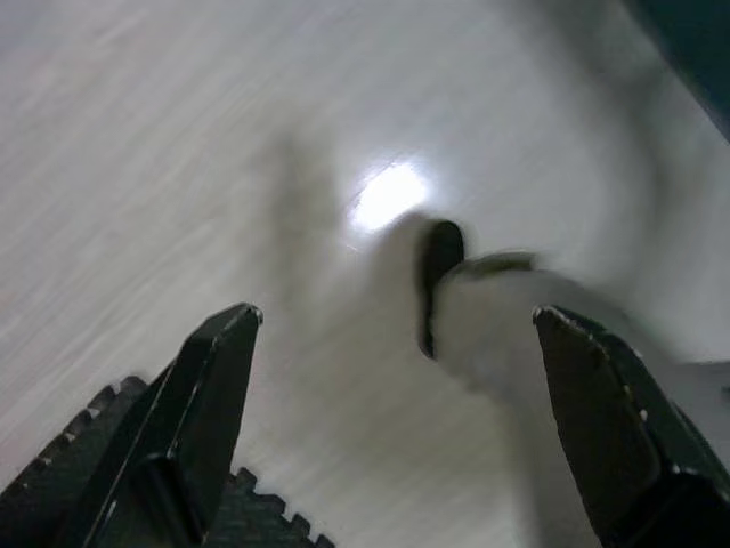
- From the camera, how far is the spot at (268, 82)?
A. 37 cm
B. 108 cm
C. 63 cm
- C
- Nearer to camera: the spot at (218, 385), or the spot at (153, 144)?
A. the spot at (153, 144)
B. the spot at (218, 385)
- B
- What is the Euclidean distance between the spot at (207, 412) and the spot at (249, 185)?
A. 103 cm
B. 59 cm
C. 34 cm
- B
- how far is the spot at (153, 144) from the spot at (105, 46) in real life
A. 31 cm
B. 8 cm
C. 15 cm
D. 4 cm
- C
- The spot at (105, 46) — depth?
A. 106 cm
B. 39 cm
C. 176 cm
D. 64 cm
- D
